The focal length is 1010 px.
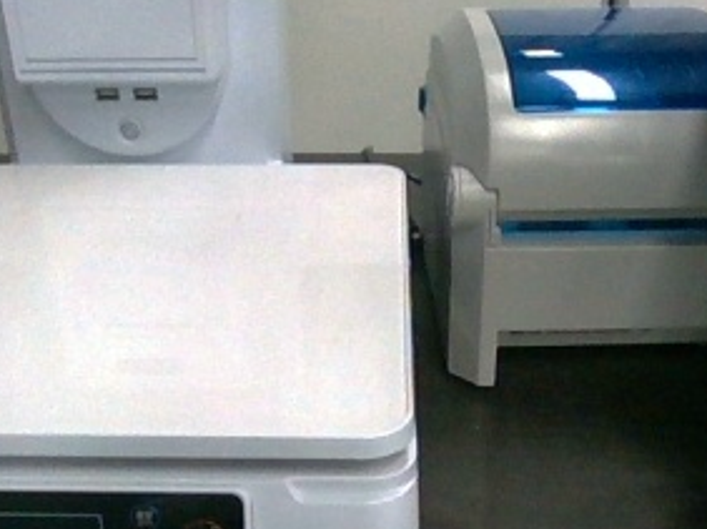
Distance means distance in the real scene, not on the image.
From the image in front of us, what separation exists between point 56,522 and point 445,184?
0.924 ft

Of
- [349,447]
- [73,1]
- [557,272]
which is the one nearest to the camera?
[349,447]

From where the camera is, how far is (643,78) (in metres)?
0.50

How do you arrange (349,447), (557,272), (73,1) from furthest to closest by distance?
(73,1)
(557,272)
(349,447)

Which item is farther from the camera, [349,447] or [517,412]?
[517,412]

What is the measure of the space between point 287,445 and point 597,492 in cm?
18.0

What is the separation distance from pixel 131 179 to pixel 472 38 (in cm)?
20.5

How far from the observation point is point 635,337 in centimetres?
55.1

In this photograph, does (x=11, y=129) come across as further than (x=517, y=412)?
Yes

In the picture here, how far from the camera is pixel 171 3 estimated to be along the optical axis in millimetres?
605

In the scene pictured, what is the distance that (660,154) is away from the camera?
48.9 centimetres

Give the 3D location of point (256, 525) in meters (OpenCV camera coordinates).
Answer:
(-0.035, 0.094, 0.355)

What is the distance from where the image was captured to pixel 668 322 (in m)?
0.52

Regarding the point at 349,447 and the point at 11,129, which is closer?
the point at 349,447

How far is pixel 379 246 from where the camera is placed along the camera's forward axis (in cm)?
49.6

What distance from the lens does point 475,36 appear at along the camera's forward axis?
1.765 ft

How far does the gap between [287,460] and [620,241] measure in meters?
0.23

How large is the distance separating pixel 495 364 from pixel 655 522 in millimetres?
129

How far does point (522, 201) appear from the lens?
19.41 inches

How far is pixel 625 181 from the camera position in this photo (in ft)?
1.61

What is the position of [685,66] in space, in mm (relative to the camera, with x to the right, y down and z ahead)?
(161, -95, 504)

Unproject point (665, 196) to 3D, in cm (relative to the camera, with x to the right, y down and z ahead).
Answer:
(15.0, -3.2, 49.3)

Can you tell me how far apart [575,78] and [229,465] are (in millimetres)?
264
